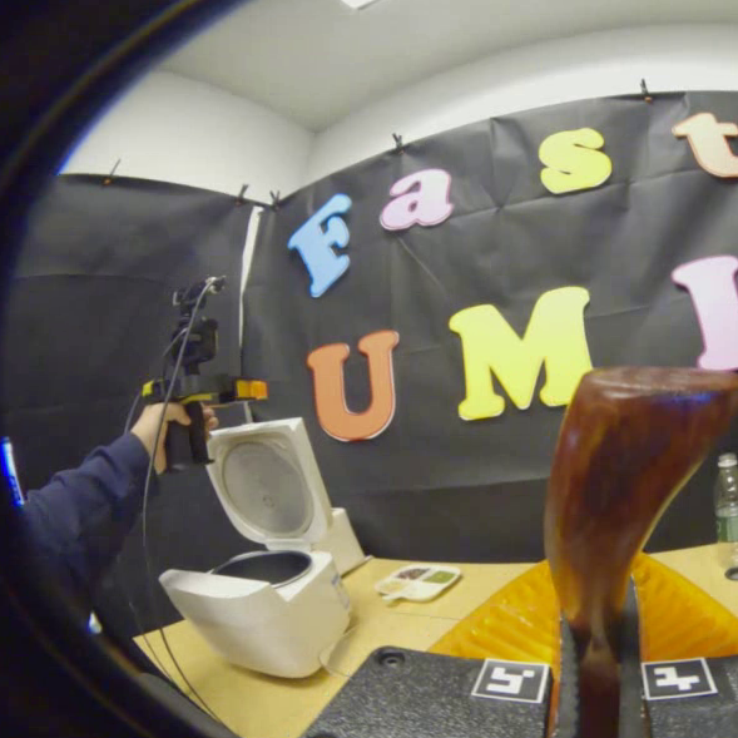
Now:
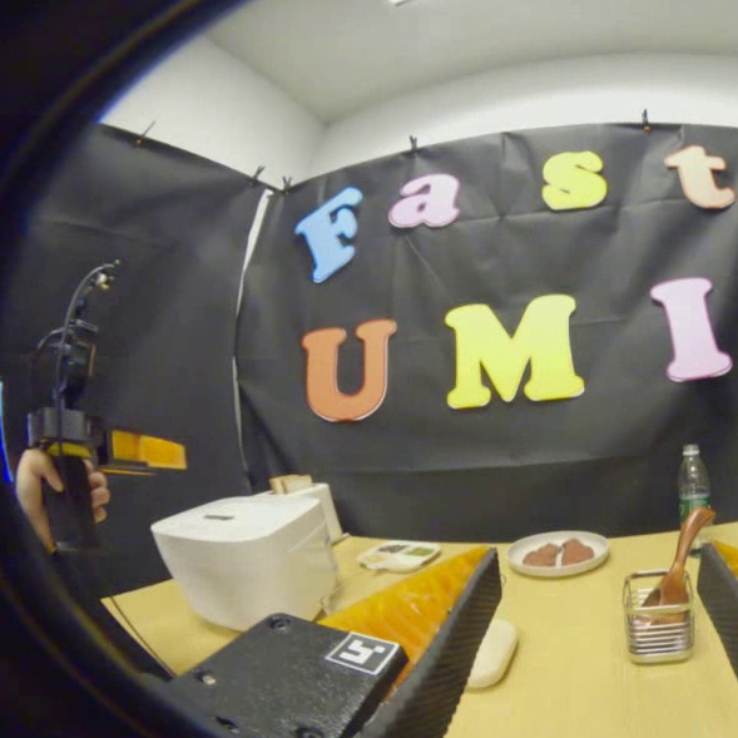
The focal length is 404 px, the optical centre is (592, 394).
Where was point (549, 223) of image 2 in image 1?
[552, 209]
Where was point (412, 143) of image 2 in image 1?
[397, 141]
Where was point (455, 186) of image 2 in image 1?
[447, 180]
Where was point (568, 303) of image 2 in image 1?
[580, 295]
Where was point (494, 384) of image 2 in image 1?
[507, 390]
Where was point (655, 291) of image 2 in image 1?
[678, 274]
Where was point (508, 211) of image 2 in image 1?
[505, 200]
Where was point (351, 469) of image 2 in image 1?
[367, 490]
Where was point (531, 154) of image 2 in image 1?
[525, 138]
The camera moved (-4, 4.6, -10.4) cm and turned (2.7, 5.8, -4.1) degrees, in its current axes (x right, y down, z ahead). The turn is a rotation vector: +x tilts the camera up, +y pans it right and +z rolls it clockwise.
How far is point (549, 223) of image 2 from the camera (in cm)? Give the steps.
Match in image 1: (552, 209)
Lens distortion: too large to triangulate
Estimated depth ≈ 106.2 cm
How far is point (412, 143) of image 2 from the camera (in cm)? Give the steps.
Match in image 1: (397, 141)
Lens distortion: too large to triangulate
Estimated depth ≈ 105.1 cm
